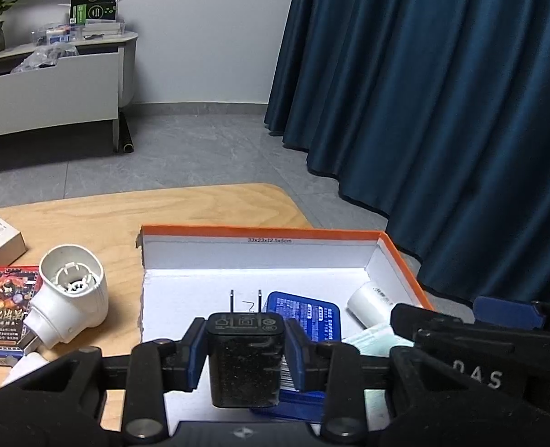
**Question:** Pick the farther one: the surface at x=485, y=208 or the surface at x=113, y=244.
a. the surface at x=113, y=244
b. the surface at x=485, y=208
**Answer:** b

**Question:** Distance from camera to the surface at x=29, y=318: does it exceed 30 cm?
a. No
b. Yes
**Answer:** a

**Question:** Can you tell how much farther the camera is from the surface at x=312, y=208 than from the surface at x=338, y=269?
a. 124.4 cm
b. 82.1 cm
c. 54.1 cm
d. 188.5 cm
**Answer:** b

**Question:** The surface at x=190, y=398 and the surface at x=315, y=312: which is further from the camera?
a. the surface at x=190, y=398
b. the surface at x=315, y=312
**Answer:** b

